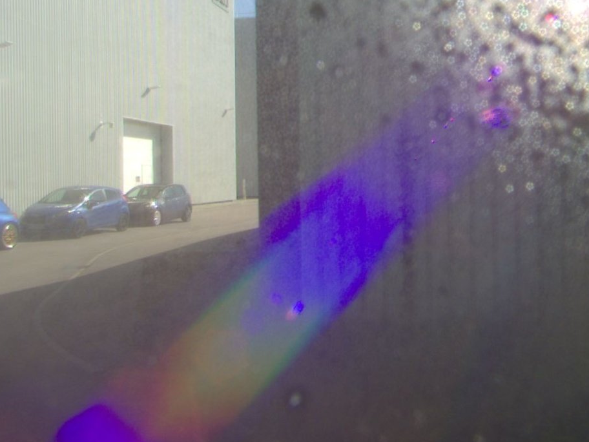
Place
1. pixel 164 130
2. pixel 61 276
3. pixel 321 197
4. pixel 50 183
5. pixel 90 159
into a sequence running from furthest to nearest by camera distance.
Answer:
pixel 164 130, pixel 90 159, pixel 50 183, pixel 61 276, pixel 321 197

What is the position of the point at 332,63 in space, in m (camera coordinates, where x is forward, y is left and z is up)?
(5.20, -0.32, 1.26)

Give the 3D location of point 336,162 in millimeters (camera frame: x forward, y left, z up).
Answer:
(5281, -359, 468)

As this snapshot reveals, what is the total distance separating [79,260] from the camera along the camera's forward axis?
48.2ft

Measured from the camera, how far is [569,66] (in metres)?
4.70

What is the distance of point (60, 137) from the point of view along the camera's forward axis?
2660 cm

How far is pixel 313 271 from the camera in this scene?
5271 millimetres

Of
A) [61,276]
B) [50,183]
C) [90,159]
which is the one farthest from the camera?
[90,159]

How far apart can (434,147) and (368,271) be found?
1.12 m

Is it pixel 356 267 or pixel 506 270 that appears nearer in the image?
pixel 506 270

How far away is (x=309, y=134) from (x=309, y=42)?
2.41 ft

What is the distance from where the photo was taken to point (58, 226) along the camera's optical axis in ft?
63.3

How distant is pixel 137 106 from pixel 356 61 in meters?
28.4

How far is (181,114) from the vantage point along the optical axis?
120 feet

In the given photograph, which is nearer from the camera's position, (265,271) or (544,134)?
(544,134)

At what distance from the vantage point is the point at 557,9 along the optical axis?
4.69m

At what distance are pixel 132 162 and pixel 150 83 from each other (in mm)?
3983

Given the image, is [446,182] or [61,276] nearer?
[446,182]

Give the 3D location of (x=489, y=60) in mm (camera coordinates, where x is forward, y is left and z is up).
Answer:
(4870, -1568, 1237)

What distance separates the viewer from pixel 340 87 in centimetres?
524

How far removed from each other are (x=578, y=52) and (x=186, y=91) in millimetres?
34047

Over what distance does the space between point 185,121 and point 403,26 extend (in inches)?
1306

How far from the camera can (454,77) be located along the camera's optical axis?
16.3 ft
